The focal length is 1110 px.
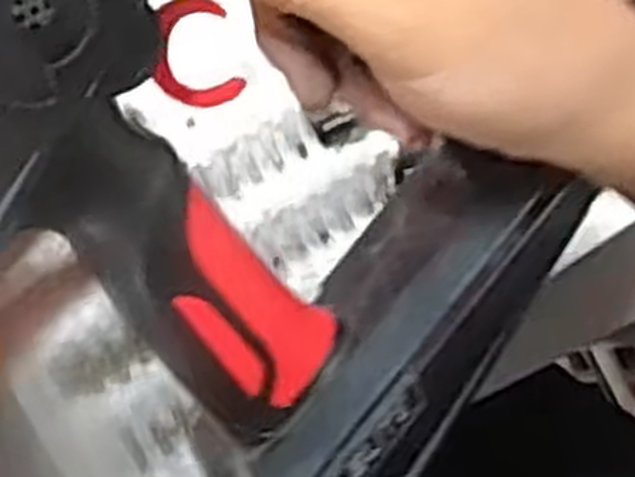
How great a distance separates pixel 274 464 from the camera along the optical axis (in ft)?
0.978

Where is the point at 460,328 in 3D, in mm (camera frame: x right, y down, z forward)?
(36, 22, 290)

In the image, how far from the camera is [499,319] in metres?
0.294

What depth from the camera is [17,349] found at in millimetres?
312

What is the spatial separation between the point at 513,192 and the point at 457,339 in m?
0.041

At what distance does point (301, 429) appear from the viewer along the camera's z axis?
29.9 centimetres

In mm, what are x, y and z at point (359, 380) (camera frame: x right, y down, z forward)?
(11, 37, 298)

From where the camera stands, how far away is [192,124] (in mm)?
442

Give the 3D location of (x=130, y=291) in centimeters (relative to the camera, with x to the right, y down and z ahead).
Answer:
(-4.7, 1.3, 27.8)

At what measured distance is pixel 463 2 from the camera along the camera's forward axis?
0.807ft

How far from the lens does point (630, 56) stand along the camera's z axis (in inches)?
10.35

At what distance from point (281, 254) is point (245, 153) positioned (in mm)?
42

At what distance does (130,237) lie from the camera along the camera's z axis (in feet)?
0.890

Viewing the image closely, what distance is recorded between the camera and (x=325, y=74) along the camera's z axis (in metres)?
0.284
